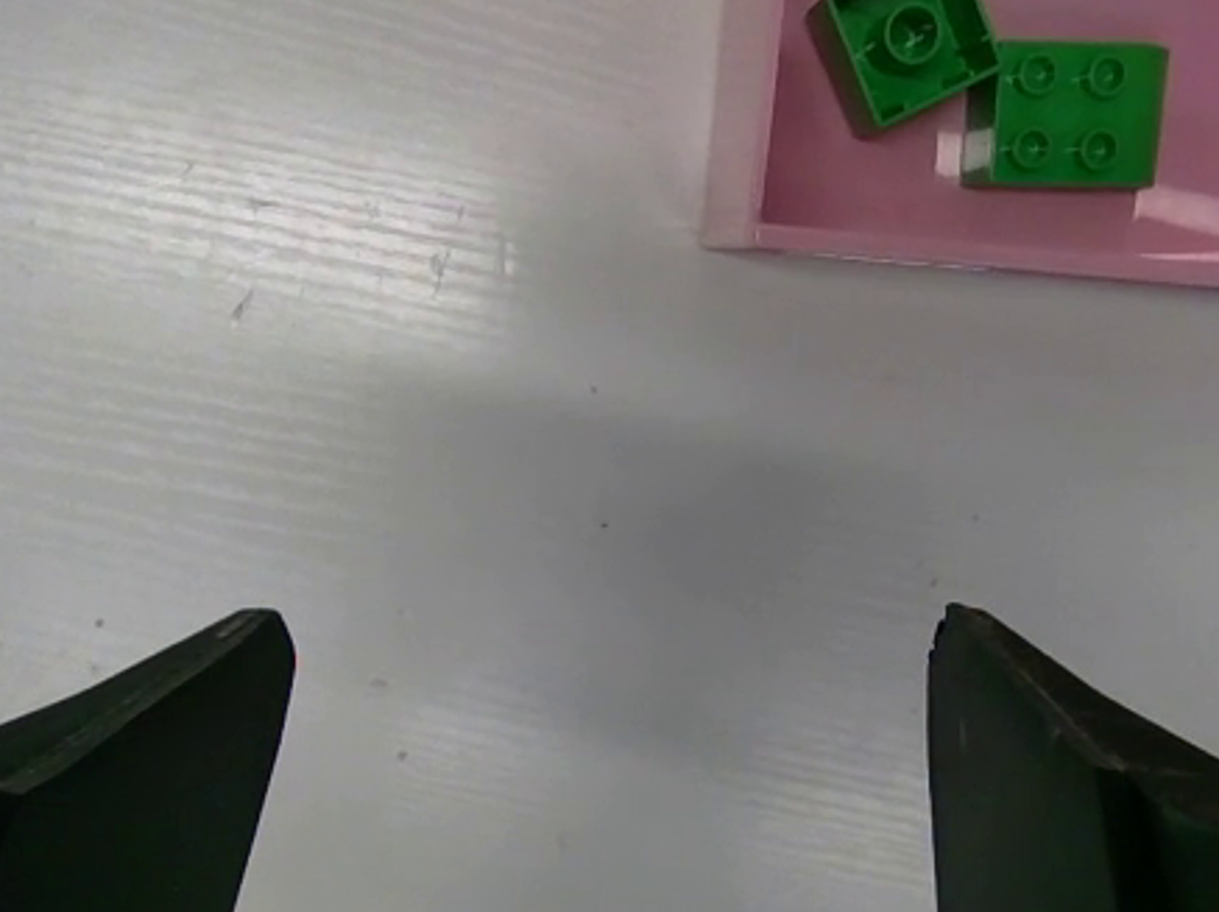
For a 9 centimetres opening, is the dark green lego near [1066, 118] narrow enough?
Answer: Yes.
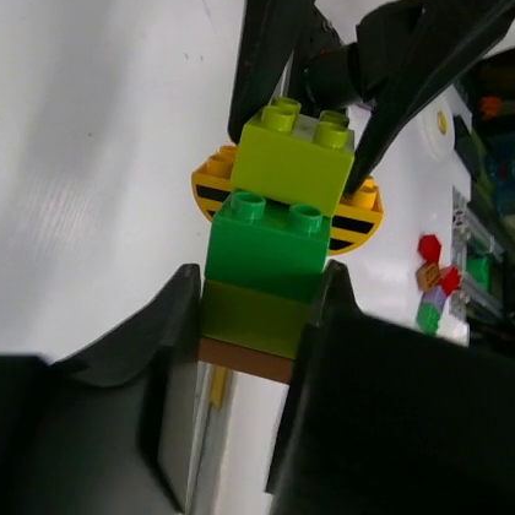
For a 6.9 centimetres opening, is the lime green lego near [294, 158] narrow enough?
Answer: Yes.
